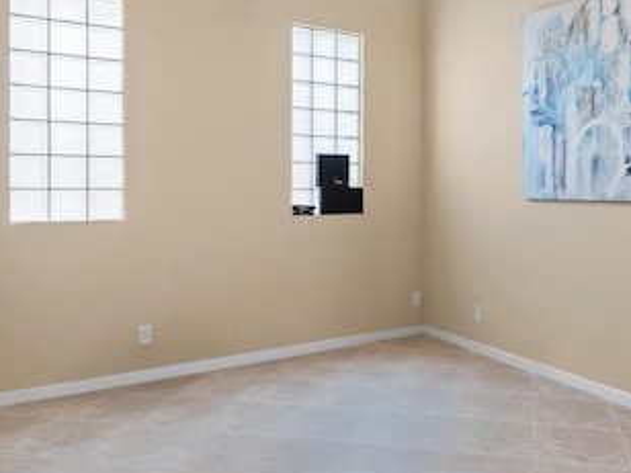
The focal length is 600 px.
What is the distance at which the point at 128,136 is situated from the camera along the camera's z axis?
13.4 feet

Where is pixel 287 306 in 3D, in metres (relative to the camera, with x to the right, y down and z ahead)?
(-0.18, 0.51, 4.65)

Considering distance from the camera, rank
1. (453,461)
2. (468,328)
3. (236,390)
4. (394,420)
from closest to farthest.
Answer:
1. (453,461)
2. (394,420)
3. (236,390)
4. (468,328)

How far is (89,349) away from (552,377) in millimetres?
2960

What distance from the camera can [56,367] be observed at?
13.1ft

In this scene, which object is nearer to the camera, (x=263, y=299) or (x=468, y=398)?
(x=468, y=398)

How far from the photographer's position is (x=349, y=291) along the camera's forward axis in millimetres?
4858

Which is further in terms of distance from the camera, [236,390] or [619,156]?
[236,390]

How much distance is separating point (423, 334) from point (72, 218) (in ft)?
9.27

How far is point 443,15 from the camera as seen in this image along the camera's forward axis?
4745mm

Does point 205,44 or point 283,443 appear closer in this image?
point 283,443

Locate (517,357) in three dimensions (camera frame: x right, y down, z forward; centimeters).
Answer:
(144, 86, 418)

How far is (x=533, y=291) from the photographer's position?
13.1 feet

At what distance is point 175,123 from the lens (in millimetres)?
4187

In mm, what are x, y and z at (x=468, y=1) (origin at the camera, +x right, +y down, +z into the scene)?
(1186, -1824, 4462)

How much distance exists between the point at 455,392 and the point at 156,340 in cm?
199

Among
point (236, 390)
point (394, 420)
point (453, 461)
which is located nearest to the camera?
point (453, 461)

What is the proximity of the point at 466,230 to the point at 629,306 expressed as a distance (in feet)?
5.12

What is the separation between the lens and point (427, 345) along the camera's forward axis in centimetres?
485

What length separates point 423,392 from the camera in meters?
3.77

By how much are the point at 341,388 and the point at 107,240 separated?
5.72 feet

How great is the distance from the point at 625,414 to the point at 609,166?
1409 millimetres

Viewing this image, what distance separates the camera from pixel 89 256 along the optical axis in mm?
4031
